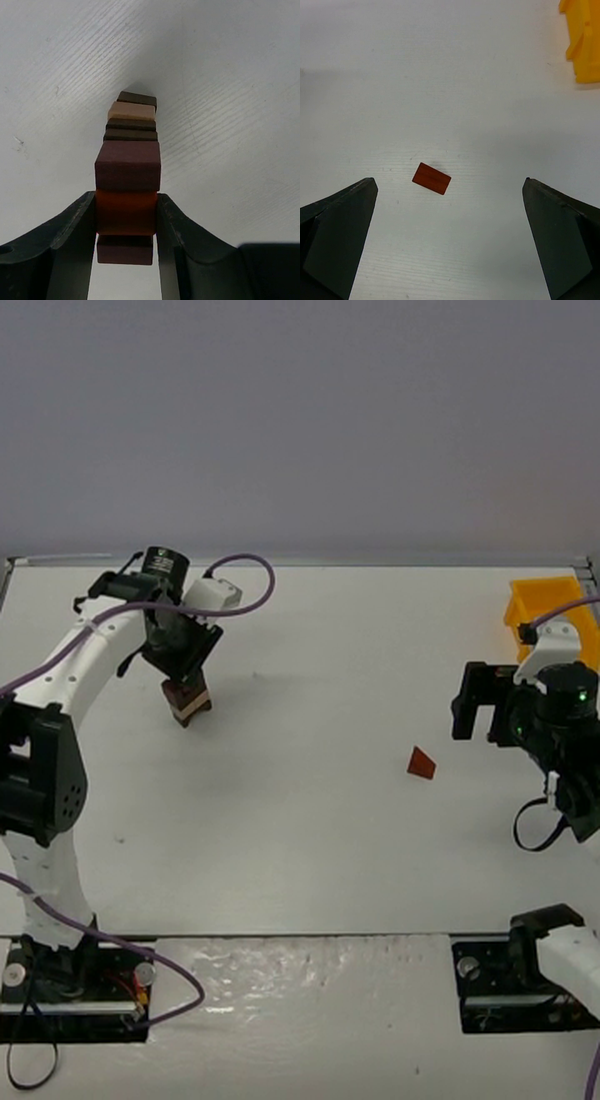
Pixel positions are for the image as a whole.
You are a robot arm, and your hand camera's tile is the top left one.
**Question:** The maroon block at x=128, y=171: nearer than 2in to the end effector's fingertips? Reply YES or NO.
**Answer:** YES

